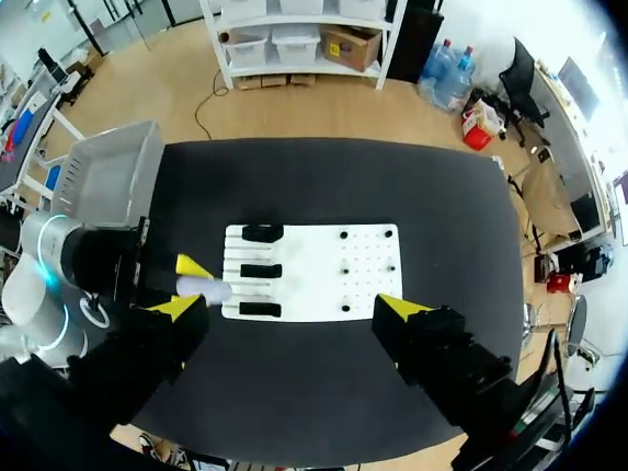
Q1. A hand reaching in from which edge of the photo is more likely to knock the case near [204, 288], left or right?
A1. left

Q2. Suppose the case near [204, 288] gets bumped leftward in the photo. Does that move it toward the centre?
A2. no

